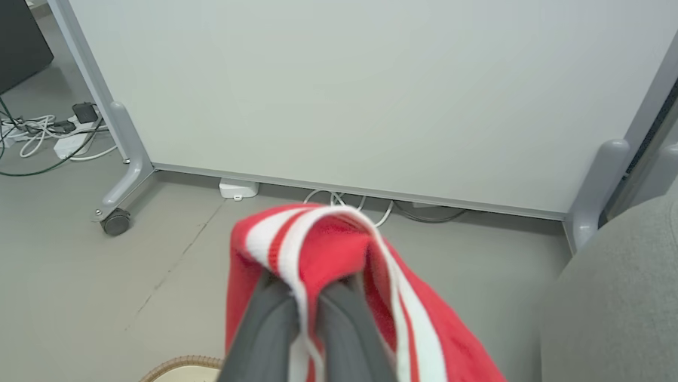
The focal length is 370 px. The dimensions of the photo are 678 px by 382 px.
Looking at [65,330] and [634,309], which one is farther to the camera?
[65,330]

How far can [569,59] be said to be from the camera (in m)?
0.54

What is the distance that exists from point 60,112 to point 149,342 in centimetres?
115.9

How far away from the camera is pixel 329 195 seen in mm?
879

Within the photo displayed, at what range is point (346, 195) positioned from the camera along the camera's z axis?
0.87 metres

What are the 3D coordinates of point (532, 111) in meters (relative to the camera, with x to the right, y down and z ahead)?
(0.297, -0.122, 0.597)

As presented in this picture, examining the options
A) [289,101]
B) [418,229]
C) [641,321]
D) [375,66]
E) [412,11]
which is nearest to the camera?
[641,321]

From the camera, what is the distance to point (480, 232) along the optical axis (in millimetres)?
782

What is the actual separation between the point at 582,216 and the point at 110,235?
3.180 feet

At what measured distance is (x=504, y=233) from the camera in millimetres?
776

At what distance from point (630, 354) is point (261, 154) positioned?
2.211ft

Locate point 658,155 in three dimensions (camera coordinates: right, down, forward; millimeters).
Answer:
(489, -54, 586)

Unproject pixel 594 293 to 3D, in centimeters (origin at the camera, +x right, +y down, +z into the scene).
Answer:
(24.8, 10.0, 36.6)

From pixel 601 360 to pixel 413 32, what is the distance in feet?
1.53

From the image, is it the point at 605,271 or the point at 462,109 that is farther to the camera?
the point at 462,109

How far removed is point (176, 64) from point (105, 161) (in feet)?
1.77

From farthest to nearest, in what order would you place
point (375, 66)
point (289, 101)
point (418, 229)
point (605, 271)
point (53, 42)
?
1. point (53, 42)
2. point (418, 229)
3. point (289, 101)
4. point (375, 66)
5. point (605, 271)

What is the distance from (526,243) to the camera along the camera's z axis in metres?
0.75

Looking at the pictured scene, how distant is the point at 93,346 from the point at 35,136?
3.073 ft

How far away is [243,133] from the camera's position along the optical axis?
0.77 meters

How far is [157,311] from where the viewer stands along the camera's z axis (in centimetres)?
65.5

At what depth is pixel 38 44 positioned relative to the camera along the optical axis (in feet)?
5.40

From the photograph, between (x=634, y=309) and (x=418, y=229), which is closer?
(x=634, y=309)
